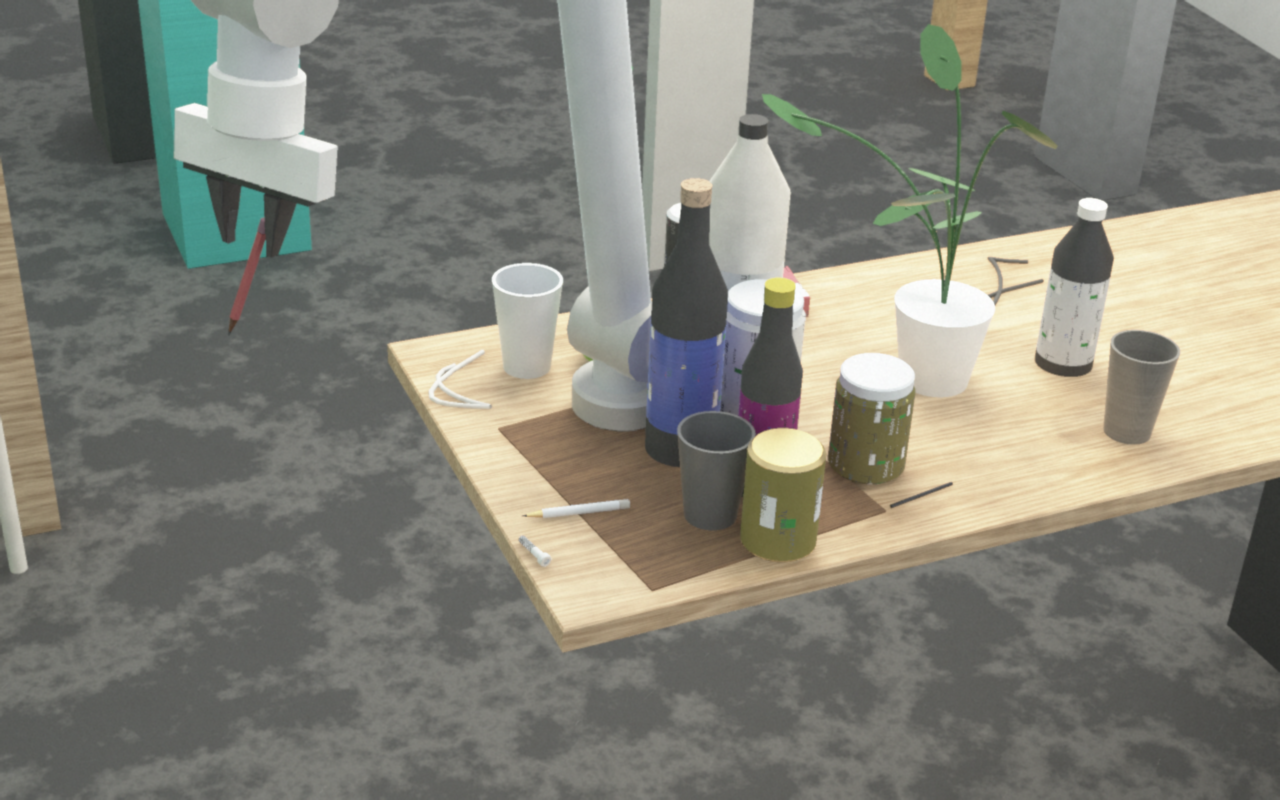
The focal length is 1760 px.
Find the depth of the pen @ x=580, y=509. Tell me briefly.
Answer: Somewhere near 1.74m.
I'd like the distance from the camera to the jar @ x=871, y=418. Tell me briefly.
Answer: I'd estimate 1.76m.
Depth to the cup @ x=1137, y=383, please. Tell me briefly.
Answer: The camera is 1.85m from the cup @ x=1137, y=383.
